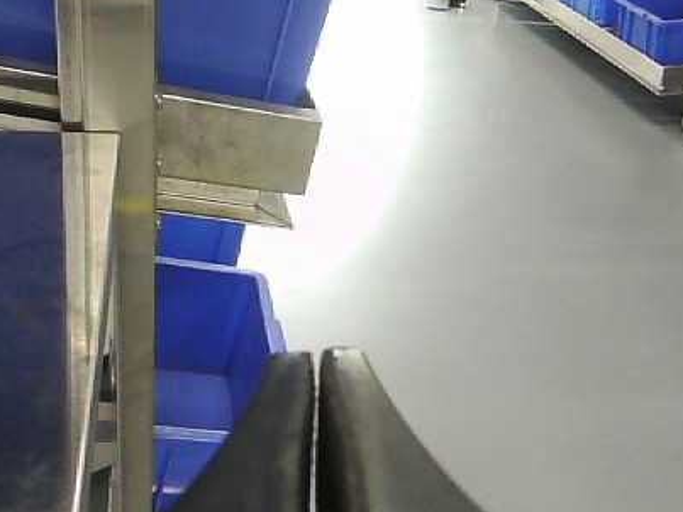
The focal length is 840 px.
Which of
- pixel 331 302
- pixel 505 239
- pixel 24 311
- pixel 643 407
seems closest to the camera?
pixel 24 311

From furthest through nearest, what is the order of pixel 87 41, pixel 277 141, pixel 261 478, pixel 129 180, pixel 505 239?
pixel 505 239, pixel 277 141, pixel 129 180, pixel 87 41, pixel 261 478

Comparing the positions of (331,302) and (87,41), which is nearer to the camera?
(87,41)

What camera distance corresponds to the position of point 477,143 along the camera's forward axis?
3.02 m

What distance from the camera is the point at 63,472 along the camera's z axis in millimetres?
310

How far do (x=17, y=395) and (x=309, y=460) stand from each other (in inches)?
11.03

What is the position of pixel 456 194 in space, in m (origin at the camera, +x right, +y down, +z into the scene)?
(0.365, -0.196, 2.666)

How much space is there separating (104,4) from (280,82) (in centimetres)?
19.4

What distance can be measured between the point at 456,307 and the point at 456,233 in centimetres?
38.1

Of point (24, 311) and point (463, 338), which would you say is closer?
point (24, 311)

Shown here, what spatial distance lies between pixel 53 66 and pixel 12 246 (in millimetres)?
219

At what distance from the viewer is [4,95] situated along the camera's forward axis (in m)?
0.59

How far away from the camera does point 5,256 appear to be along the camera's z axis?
429 millimetres

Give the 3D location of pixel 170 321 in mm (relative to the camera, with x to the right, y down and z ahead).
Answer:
(-252, 96, 1236)

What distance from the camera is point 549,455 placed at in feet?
5.71

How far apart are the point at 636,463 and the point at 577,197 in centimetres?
116.6

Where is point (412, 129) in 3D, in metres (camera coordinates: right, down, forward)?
(0.262, -0.465, 3.076)

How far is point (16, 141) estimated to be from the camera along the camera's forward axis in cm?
54.5

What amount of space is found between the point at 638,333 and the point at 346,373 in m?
2.17

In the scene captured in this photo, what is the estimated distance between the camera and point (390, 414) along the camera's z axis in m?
0.10

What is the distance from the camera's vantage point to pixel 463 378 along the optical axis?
1.91 meters

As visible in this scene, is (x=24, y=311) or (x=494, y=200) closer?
(x=24, y=311)

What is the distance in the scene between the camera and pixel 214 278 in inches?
47.47
